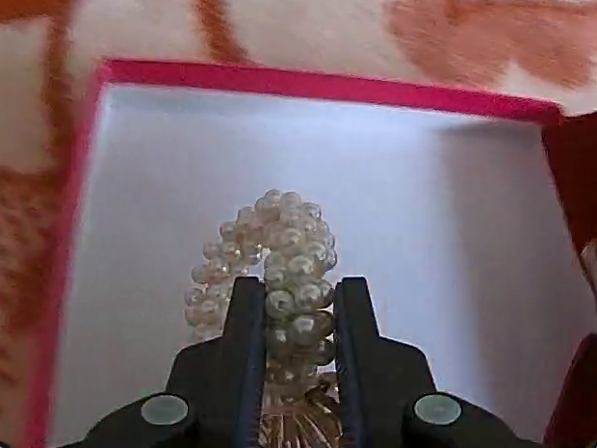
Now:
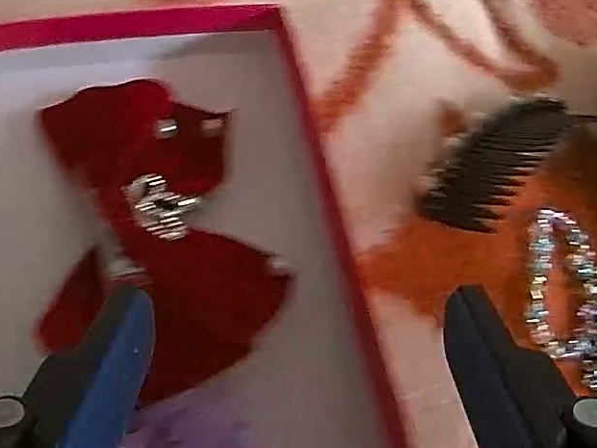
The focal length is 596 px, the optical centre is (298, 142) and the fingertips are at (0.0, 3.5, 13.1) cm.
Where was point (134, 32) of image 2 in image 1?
[430, 105]
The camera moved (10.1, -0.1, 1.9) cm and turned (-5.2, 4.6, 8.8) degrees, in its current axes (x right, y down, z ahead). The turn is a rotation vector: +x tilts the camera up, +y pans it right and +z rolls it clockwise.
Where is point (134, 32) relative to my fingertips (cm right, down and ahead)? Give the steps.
Match in image 1: (430, 105)
Lens distortion: small
With the camera's turn undone = (430, 105) rotated by (5.2, -4.6, -8.8) degrees = (371, 35)
Shift in x = 371 - 134 = 237 px
Pixels from centre = 371 - 298 = 73 px
Depth = (focal length × move right - pixels from centre × move ahead) / shift = (596 × 10.1 - 73 × 1.9) / 237 = (6019.6 - 138.7) / 237 = 5880.9 / 237 = 24.8 cm
Right of the camera ≈ -7.1 cm
Down from the camera ≈ -4.8 cm
From the fingertips = (right, down, depth) - fingertips = (-7.1, -4.8, 24.8) - (0.0, 3.5, 13.1) = (-7.1, -8.3, 11.7) cm
Would closing now pinch that exact spot? no
